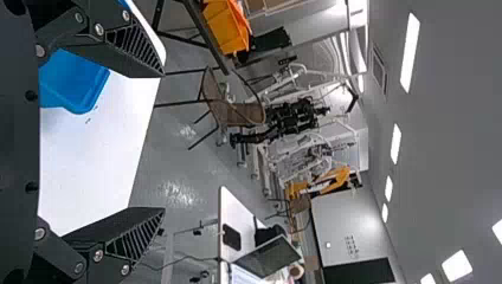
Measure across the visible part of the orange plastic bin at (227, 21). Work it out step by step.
Physical span ≈ 18.5 cm
Edge pixels: (213, 32), (243, 16)
Span in the image = sqrt((243 - 213)^2 + (32 - 16)^2) = 34 px
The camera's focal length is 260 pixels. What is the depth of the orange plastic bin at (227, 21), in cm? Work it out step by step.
Distance = focal length * physical span / span in the image = 260 * 18.5 / 34 = 141.5 cm
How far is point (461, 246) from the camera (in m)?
3.60
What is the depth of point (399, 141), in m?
4.92
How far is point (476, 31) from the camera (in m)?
2.39
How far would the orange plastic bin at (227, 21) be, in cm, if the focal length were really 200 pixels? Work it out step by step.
Distance = focal length * physical span / span in the image = 200 * 18.5 / 34 = 108.8 cm
